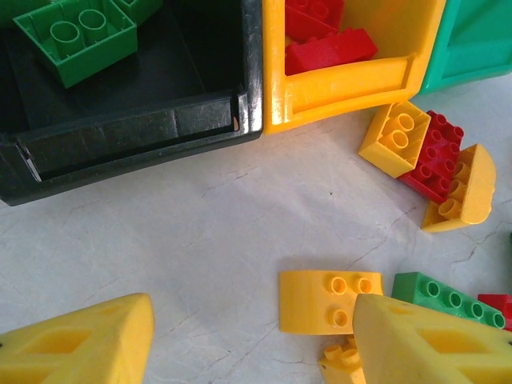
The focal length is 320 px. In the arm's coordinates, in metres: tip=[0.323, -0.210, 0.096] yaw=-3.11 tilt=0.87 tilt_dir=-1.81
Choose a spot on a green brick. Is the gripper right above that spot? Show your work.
Green brick: pixel (78, 36)
Spot straight below the gripper: (208, 313)
Gap right in the picture ≈ -0.078 m
Gap up in the picture ≈ 0.131 m
Picture right, in the arm's axes = (cos(yaw), sin(yaw)) = (cos(-3.11), sin(-3.11)) = (-1.000, -0.032)
Picture up, in the arm's axes = (-sin(yaw), cos(yaw)) = (0.032, -1.000)
Move = gap right · picture right + gap up · picture up = -0.078 · (-1.000, -0.032) + 0.131 · (0.032, -1.000) = (0.082, -0.129) m
New position = tip + move = (0.323, -0.210) + (0.082, -0.129) = (0.405, -0.339) m
Distance to move = √(0.082² + (-0.129)²) = 0.153 m
Lined up (within 0.02 m)? 0.153 ≥ 0.02, so no
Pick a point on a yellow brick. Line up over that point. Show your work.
Yellow brick: pixel (317, 299)
Spot straight below the gripper: (208, 313)
Gap right in the picture ≈ 0.052 m
Gap up in the picture ≈ 0.005 m
Picture right, in the arm's axes = (cos(yaw), sin(yaw)) = (cos(-3.11), sin(-3.11)) = (-1.000, -0.032)
Picture up, in the arm's axes = (-sin(yaw), cos(yaw)) = (0.032, -1.000)
Move = gap right · picture right + gap up · picture up = 0.052 · (-1.000, -0.032) + 0.005 · (0.032, -1.000) = (-0.052, -0.007) m
New position = tip + move = (0.323, -0.210) + (-0.052, -0.007) = (0.271, -0.217) m
Distance to move = √((-0.052)² + (-0.007)²) = 0.052 m
Lined up before the move (within 0.02 m)? 0.052 ≥ 0.02, so no
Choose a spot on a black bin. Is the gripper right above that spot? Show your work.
Black bin: pixel (193, 52)
Spot straight below the gripper: (208, 313)
Gap right in the picture ≈ -0.019 m
Gap up in the picture ≈ 0.152 m
Picture right, in the arm's axes = (cos(yaw), sin(yaw)) = (cos(-3.11), sin(-3.11)) = (-1.000, -0.032)
Picture up, in the arm's axes = (-sin(yaw), cos(yaw)) = (0.032, -1.000)
Move = gap right · picture right + gap up · picture up = -0.019 · (-1.000, -0.032) + 0.152 · (0.032, -1.000) = (0.024, -0.151) m
New position = tip + move = (0.323, -0.210) + (0.024, -0.151) = (0.347, -0.361) m
Distance to move = √(0.024² + (-0.151)²) = 0.153 m
Lined up (within 0.02 m)? 0.153 ≥ 0.02, so no
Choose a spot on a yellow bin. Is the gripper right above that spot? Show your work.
Yellow bin: pixel (402, 27)
Spot straight below the gripper: (208, 313)
Gap right in the picture ≈ 0.105 m
Gap up in the picture ≈ 0.166 m
Picture right, in the arm's axes = (cos(yaw), sin(yaw)) = (cos(-3.11), sin(-3.11)) = (-1.000, -0.032)
Picture up, in the arm's axes = (-sin(yaw), cos(yaw)) = (0.032, -1.000)
Move = gap right · picture right + gap up · picture up = 0.105 · (-1.000, -0.032) + 0.166 · (0.032, -1.000) = (-0.100, -0.169) m
New position = tip + move = (0.323, -0.210) + (-0.100, -0.169) = (0.223, -0.379) m
Distance to move = √((-0.100)² + (-0.169)²) = 0.196 m
Lined up (within 0.02 m)? 0.196 ≥ 0.02, so no
